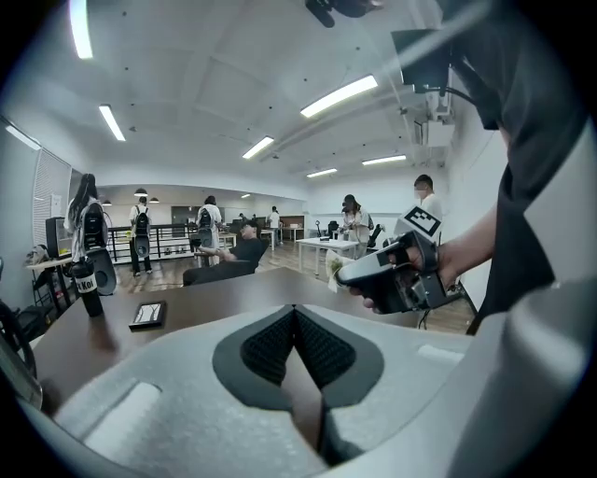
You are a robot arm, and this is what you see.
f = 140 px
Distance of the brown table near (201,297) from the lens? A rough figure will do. 51 centimeters
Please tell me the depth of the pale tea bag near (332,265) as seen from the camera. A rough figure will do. 21 centimeters
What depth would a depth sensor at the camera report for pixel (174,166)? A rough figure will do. 306 centimeters
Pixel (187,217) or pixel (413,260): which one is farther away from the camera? pixel (187,217)
